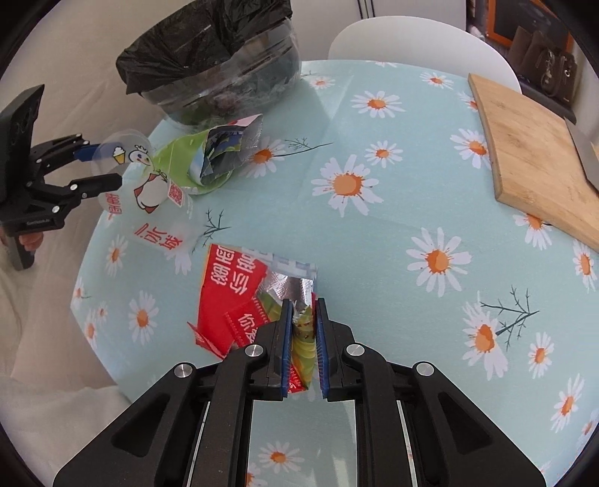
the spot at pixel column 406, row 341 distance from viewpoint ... 6 inches
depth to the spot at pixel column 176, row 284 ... 8 inches
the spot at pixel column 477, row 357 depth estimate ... 5 inches
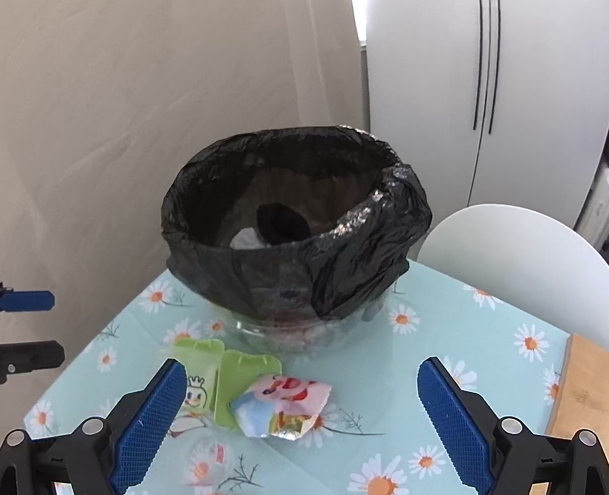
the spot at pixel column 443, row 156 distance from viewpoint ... 46 inches
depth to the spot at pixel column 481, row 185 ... 45 inches
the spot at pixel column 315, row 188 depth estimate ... 17 inches
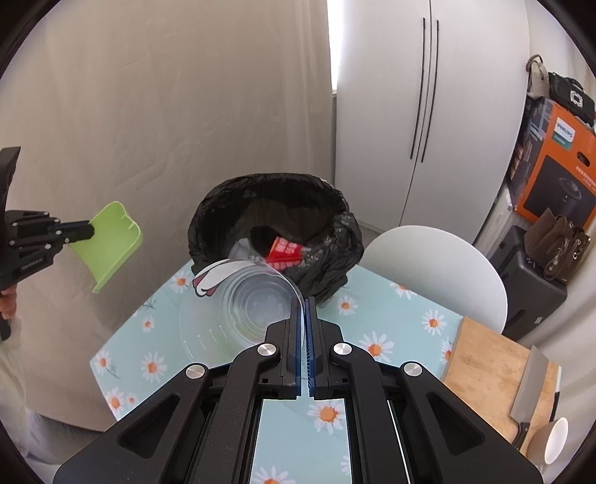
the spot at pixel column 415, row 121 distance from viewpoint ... 36 inches
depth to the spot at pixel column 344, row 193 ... 60 inches
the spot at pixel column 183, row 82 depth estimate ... 18 inches
